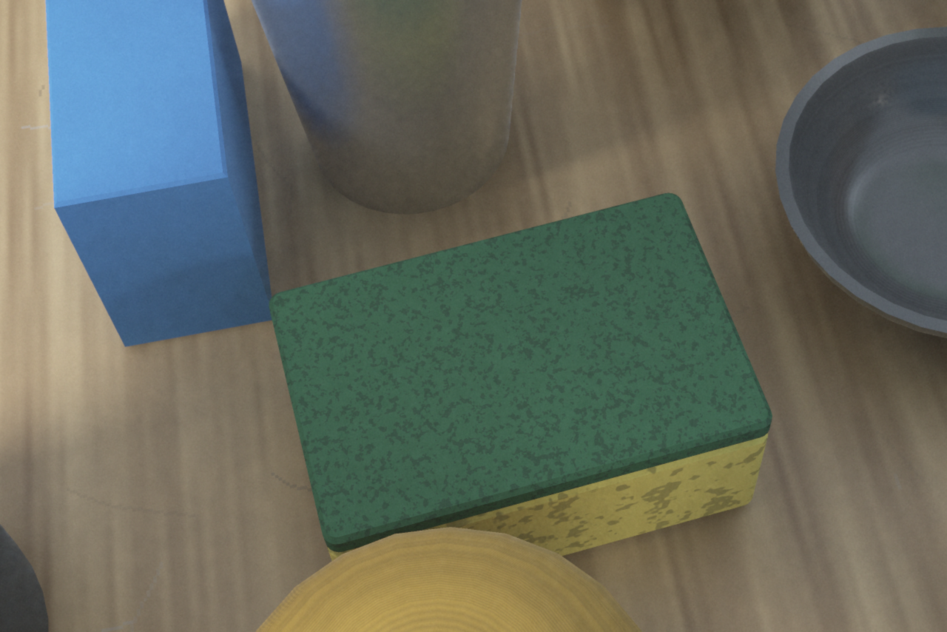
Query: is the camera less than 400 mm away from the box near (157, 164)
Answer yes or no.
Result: Yes
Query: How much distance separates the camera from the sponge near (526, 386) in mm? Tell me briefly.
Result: It's roughly 300 mm from the lens.
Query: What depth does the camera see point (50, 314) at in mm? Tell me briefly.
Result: It's about 362 mm away.
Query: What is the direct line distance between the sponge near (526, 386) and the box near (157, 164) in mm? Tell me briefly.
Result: Straight line: 89 mm.
